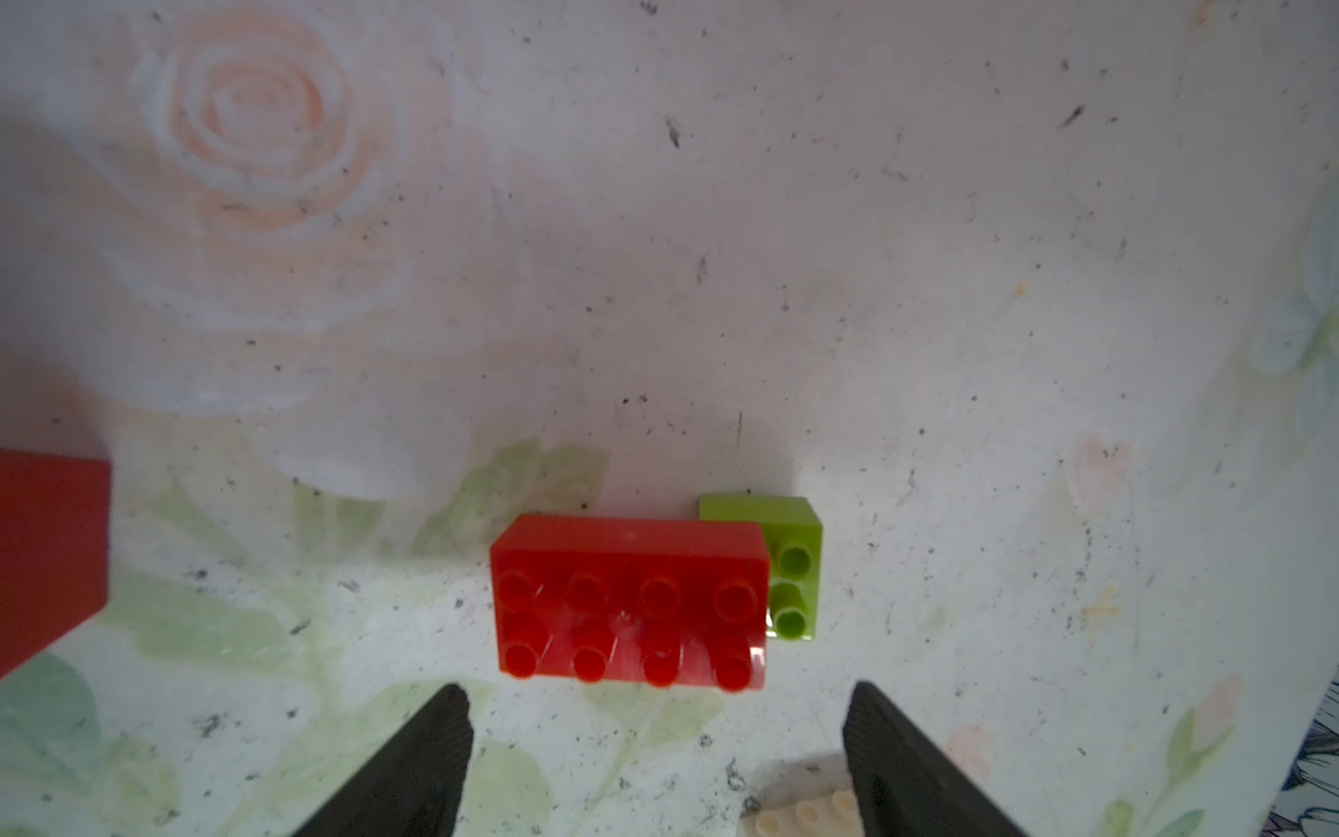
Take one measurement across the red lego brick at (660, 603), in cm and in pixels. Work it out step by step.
Real size ≈ 6.2 cm
Endpoints: (495, 597), (766, 607)
Size in the image = √((766 − 495)² + (607 − 597)²) = 271 px
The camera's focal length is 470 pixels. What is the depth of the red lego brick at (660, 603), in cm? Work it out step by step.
Distance = focal length × real size ÷ size in the image = 470 × 6.2 ÷ 271 = 10.8 cm
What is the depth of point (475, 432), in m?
0.119
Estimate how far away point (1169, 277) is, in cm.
17.6
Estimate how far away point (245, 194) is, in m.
0.096
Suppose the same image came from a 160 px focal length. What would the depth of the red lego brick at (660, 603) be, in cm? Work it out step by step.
Distance = focal length × real size ÷ size in the image = 160 × 6.2 ÷ 271 = 3.7 cm
